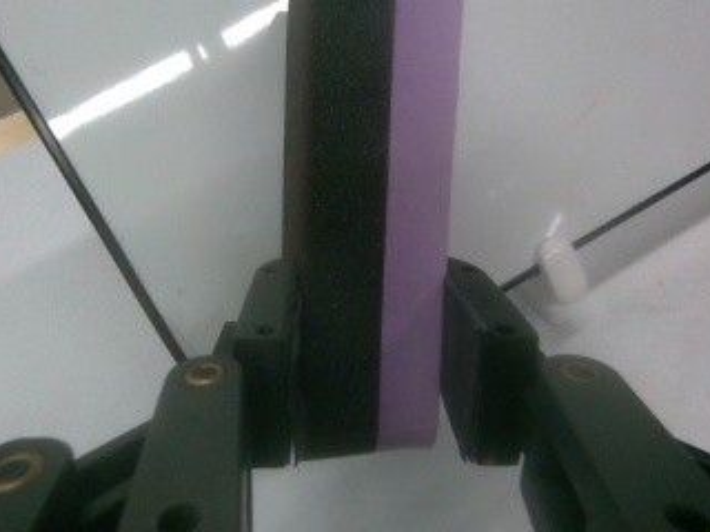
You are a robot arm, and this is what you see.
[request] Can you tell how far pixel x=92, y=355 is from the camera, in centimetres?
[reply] 19.9 cm
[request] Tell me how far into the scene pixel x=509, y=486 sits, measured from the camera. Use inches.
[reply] 6.0 in
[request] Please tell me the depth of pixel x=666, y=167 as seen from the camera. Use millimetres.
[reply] 176 mm
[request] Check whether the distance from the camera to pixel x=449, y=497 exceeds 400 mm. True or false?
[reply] false
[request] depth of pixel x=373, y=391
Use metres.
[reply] 0.085 m
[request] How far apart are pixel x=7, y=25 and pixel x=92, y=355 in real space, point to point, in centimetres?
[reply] 13.4 cm
